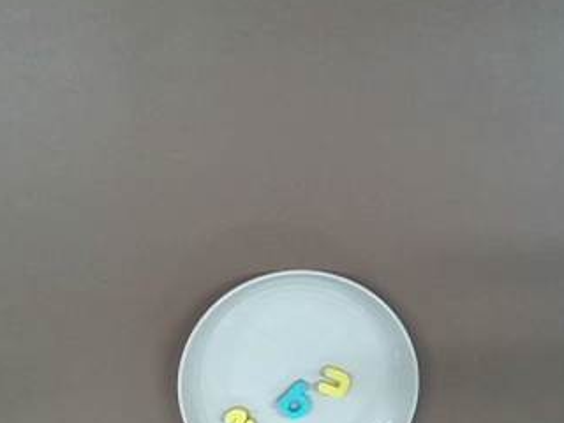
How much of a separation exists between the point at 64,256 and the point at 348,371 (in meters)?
0.252

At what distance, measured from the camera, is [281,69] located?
54.0cm

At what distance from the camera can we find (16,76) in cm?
53.2

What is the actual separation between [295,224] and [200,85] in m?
0.131

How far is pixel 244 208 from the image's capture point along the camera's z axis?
1.808 feet

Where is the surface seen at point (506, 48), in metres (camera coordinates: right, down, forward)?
(0.174, -0.125, 0.544)

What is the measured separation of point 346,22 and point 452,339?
0.270 meters

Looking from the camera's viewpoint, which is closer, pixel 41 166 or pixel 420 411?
pixel 41 166

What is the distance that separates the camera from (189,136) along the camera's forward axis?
543mm

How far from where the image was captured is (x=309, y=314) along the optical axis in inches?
21.98

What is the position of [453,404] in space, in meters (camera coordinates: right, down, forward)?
(0.149, 0.168, 0.578)

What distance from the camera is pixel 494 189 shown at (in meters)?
0.557

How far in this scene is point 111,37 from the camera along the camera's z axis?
53.2cm

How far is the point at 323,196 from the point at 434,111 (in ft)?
0.357

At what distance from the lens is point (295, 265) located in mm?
558

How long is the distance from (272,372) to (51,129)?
0.861ft

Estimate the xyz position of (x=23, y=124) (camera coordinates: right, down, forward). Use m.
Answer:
(-0.200, -0.066, 0.536)

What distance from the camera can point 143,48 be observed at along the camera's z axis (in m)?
0.533

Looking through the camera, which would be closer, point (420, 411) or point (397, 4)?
point (397, 4)

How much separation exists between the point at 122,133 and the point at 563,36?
13.76 inches
